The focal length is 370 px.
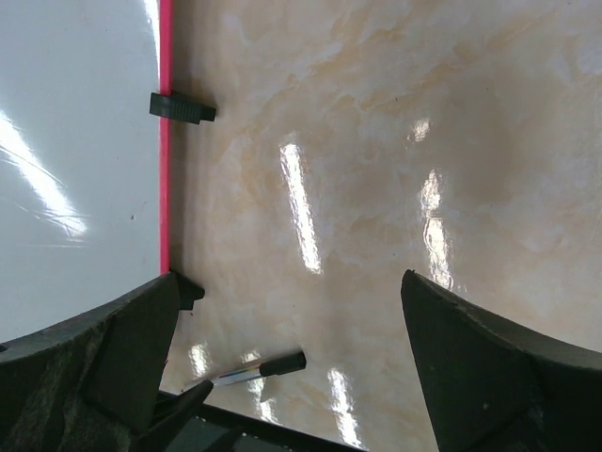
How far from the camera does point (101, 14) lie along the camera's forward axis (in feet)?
0.68

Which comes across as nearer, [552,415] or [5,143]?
[552,415]

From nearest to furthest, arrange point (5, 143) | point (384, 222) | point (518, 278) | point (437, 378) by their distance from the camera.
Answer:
1. point (437, 378)
2. point (518, 278)
3. point (384, 222)
4. point (5, 143)

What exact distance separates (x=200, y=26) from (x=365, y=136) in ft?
0.43

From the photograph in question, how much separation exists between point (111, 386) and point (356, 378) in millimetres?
197

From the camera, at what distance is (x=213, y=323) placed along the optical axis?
0.32 metres

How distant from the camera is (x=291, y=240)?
25.1cm

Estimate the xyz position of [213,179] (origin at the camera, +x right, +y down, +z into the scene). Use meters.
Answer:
(-0.064, -0.036, 0.269)

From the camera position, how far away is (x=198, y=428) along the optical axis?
37.8 centimetres

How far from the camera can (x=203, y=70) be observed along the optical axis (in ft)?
0.80

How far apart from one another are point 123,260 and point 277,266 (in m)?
0.12

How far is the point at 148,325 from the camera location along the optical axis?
0.377ft

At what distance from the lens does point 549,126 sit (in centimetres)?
16.1

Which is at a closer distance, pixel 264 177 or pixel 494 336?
pixel 494 336

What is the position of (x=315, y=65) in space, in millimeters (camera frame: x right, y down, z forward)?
(8, -92, 206)

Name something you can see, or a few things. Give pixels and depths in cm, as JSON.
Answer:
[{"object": "pen", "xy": [258, 369], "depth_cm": 29.8}]

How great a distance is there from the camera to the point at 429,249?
0.671ft

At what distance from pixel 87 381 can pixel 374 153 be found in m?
0.17
